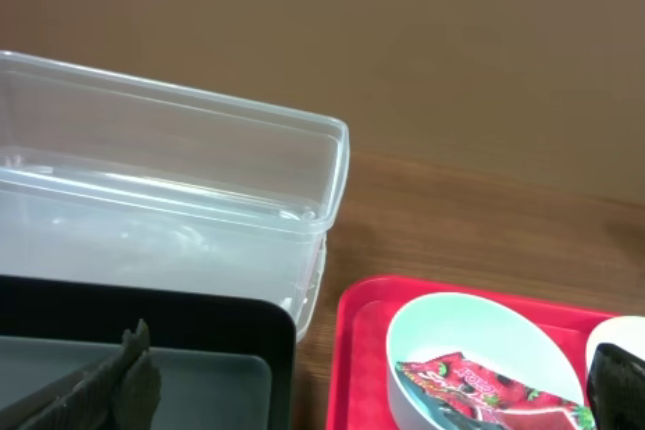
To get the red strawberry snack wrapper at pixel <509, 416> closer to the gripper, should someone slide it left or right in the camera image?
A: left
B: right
A
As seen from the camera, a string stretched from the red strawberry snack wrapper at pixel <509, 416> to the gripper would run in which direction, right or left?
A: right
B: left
B
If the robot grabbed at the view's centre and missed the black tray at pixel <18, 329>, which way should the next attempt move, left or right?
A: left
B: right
A
